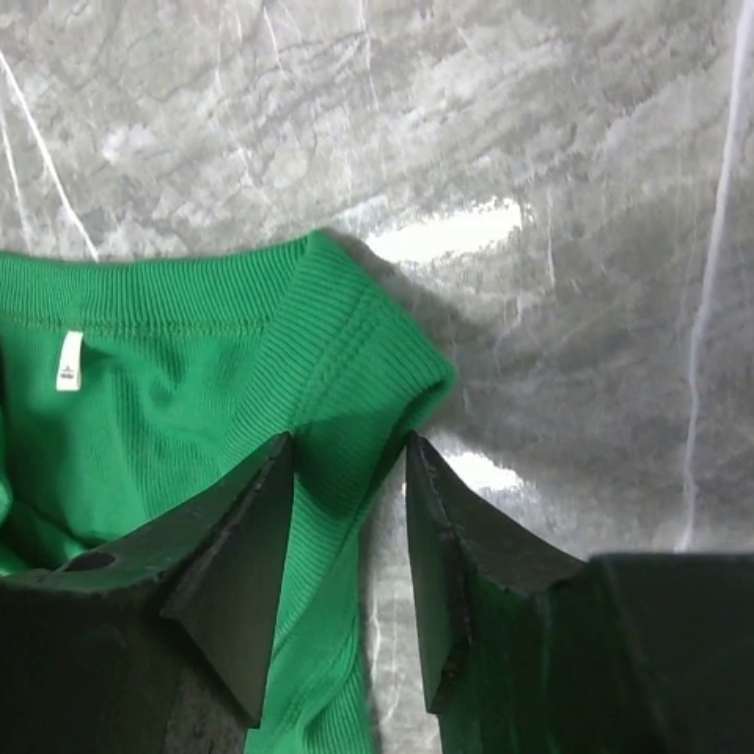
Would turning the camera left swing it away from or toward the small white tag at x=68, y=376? Toward
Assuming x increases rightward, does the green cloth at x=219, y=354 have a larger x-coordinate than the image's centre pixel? No
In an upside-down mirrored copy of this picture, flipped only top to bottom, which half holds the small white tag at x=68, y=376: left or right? Left
